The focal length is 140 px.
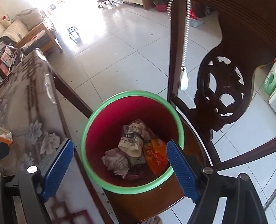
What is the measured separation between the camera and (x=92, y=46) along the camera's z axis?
1710mm

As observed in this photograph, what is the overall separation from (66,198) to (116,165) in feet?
0.608

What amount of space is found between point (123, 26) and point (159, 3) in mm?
706

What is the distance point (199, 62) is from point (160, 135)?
3.657 ft

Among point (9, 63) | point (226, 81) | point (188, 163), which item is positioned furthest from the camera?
point (9, 63)

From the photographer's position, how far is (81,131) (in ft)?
3.711

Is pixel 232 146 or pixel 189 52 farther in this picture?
pixel 189 52

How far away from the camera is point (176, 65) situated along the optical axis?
0.424m

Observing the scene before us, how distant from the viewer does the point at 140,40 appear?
1.550 meters

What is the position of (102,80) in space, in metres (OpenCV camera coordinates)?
(-0.352, -0.313, 1.354)

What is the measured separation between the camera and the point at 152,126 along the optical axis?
44.4 cm

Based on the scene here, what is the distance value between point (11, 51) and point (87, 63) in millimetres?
1176

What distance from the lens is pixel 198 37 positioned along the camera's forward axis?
4.627ft

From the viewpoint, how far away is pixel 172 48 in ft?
1.245

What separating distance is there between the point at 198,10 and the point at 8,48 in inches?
104.66

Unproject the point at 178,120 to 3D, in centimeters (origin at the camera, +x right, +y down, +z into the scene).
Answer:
(9.3, 2.0, 31.6)

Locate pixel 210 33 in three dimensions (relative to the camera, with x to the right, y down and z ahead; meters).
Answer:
(0.947, -0.955, 1.412)

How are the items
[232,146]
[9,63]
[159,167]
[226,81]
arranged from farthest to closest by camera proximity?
[9,63] → [232,146] → [159,167] → [226,81]

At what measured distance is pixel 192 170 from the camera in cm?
8.1

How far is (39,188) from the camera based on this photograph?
2.23 inches

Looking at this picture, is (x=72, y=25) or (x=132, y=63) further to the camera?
(x=72, y=25)

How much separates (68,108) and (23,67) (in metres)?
0.850

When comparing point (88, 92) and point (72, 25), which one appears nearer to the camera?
point (88, 92)
